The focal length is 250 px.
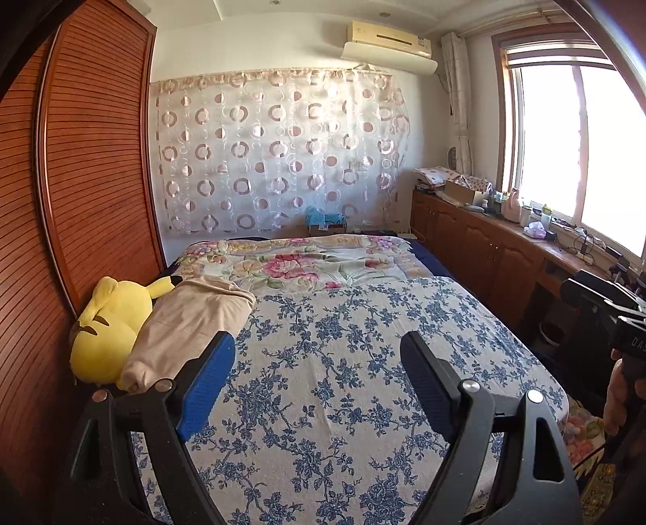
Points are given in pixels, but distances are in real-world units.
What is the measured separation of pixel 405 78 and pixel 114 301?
2643 mm

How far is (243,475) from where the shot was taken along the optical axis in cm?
19.5

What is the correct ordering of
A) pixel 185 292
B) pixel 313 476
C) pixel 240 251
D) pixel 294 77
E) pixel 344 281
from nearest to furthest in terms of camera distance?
pixel 313 476
pixel 185 292
pixel 344 281
pixel 240 251
pixel 294 77

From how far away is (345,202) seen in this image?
2162 millimetres

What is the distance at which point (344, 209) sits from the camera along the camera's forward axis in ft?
7.16

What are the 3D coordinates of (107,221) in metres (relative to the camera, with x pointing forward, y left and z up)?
(0.694, 0.808, 0.194)

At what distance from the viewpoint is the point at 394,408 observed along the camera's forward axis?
0.28 m

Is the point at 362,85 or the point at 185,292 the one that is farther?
the point at 362,85

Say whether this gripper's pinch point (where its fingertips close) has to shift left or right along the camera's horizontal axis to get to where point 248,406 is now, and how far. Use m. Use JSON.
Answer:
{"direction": "left", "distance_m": 0.090}

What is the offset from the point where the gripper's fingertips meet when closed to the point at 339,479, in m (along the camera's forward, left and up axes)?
(0.066, -0.025, -0.188)

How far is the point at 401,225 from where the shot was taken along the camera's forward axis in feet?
7.64

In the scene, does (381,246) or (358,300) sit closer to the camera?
(358,300)

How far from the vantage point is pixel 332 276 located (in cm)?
115.5

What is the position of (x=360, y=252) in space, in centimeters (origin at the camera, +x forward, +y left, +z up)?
(140.6, -24.7, 10.8)

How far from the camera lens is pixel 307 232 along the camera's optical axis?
7.087 feet

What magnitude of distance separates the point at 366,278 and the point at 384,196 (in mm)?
1320

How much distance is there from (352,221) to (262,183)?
2.864 ft

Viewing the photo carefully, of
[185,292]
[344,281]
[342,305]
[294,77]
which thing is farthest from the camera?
[294,77]

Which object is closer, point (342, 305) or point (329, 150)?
point (342, 305)

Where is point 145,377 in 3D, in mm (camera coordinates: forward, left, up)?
(256, 232, -143)

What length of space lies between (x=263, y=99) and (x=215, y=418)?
2.14 m

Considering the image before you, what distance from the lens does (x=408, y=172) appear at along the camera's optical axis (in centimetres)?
211.6

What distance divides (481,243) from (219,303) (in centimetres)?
166.2

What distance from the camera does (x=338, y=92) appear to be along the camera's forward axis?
1708 mm

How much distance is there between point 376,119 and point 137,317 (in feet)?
7.21

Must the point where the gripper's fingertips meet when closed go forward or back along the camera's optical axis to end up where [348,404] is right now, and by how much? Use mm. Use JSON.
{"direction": "forward", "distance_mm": 161}

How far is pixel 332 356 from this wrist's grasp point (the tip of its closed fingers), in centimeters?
25.9
